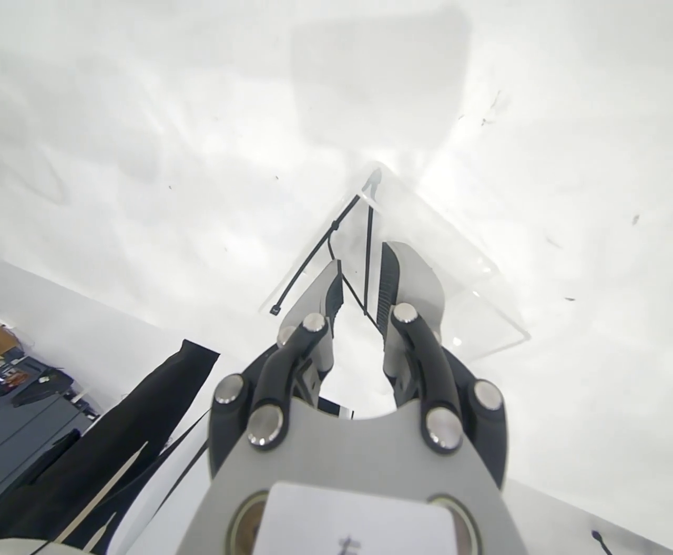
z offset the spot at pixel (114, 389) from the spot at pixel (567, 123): 2820 millimeters.
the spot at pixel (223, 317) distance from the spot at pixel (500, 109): 243 millimeters.
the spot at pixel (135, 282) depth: 218 millimeters.
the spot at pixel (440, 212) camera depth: 116 millimeters.
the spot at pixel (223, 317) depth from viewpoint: 213 millimeters.
